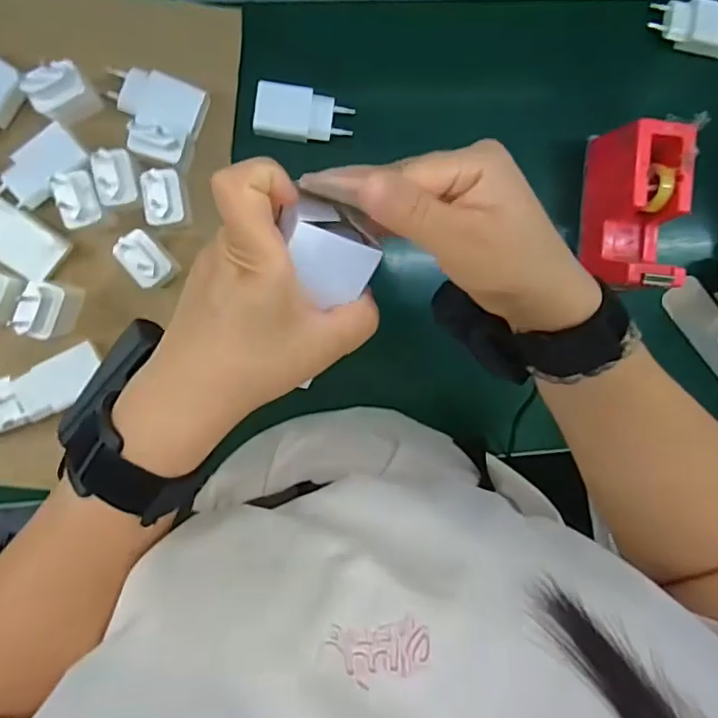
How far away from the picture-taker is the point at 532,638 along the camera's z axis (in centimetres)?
19.0

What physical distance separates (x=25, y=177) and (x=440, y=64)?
1.332 feet

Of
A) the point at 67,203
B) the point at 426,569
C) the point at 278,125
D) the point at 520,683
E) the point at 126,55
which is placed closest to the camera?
the point at 520,683

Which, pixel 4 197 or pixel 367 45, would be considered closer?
pixel 4 197

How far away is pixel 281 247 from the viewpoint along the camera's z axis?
0.235 metres

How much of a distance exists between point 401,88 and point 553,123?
0.164 m

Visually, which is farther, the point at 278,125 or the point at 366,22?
the point at 366,22

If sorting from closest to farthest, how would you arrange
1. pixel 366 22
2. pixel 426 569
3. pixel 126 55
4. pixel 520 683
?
pixel 520 683 < pixel 426 569 < pixel 126 55 < pixel 366 22

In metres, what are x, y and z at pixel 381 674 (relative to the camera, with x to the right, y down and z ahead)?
(0.007, 0.099, 0.198)

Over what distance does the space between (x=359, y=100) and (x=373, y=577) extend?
517 millimetres

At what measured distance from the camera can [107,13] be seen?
470 millimetres

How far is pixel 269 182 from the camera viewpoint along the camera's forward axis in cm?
22.7

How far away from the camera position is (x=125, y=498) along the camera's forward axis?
0.249 metres

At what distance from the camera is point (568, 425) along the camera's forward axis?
1.014ft

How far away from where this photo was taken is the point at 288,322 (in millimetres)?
243

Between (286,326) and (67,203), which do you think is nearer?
(286,326)

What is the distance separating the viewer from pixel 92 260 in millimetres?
453

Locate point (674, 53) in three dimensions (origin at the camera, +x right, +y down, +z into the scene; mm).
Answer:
(293, -284, 491)

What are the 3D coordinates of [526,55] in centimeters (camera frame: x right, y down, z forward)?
(16.5, -30.0, 52.2)

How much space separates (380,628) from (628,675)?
78 mm

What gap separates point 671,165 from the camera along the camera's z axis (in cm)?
42.6

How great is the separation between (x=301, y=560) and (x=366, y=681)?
55 millimetres

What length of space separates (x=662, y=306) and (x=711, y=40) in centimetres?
23.8
